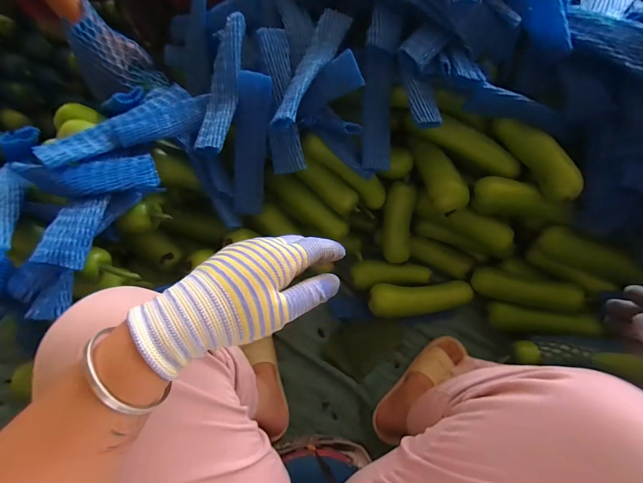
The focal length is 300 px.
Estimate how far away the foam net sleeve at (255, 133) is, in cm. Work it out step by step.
Edge pixels: (256, 72), (245, 214)
Actual span ≈ 25.4 cm
Apparent span = √((256 - 245)² + (214 - 72)²) = 142 px
Depth = focal length · actual span / apparent span = 300 · 25.4 / 142 = 53.7 cm
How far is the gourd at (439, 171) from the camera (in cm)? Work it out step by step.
Edge pixels: (416, 138), (459, 209)
Actual span ≈ 17.1 cm
Apparent span = √((459 - 416)² + (209 - 138)²) = 83 px
Depth = focal length · actual span / apparent span = 300 · 17.1 / 83 = 61.8 cm
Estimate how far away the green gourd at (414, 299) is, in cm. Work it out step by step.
Edge pixels: (368, 301), (473, 297)
Actual span ≈ 23.4 cm
Apparent span = √((473 - 368)² + (301 - 297)²) = 105 px
Depth = focal length · actual span / apparent span = 300 · 23.4 / 105 = 66.9 cm
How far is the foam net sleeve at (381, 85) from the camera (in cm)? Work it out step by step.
Edge pixels: (387, 6), (371, 171)
Actual span ≈ 29.2 cm
Apparent span = √((387 - 371)² + (171 - 6)²) = 166 px
Depth = focal length · actual span / apparent span = 300 · 29.2 / 166 = 52.8 cm
